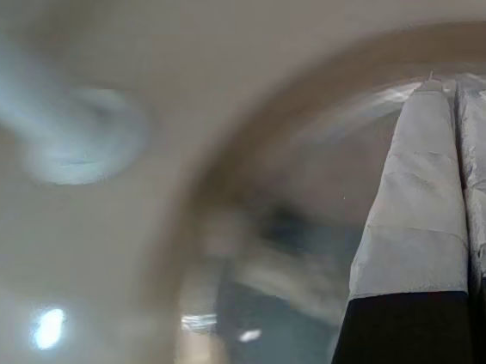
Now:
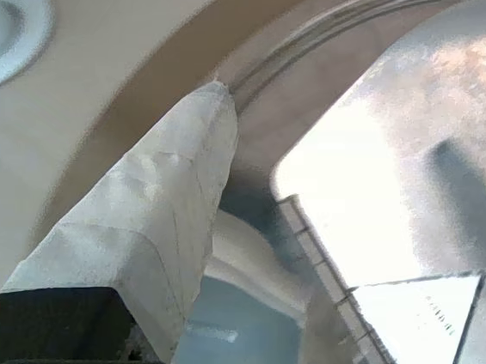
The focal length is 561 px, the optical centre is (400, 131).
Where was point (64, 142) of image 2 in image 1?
[163, 213]
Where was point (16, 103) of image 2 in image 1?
[126, 185]
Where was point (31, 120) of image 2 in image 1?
[138, 197]
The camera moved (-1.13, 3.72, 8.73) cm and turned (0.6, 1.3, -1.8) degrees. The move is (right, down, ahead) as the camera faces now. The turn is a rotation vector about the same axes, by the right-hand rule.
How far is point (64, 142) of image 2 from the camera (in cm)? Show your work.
Same point in image 1: (163, 213)
Lens distortion: small
Without the rotation = (163, 213) rotated by (-0.6, -1.3, 1.8) degrees = (145, 212)
Shift in x = 145 - 64 = 81 px
Pixels from centre = 145 - 400 = -255 px
Depth = (focal length · move right - pixels from centre · move ahead) / shift = (561 · (-1.13) - (-255) · 8.73) / 81 = (-633.93 - (-2226.15)) / 81 = 1592.22 / 81 = 19.7 cm
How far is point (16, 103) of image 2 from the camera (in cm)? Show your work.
Same point in image 1: (126, 185)
Lens distortion: small
Without the rotation = (126, 185) rotated by (-0.6, -1.3, 1.8) degrees = (108, 183)
Shift in x = 108 - 16 = 92 px
Pixels from centre = 108 - 400 = -292 px
Depth = (focal length · move right - pixels from centre · move ahead) / shift = (561 · (-1.13) - (-292) · 8.73) / 92 = (-633.93 - (-2549.16)) / 92 = 1915.23 / 92 = 20.8 cm
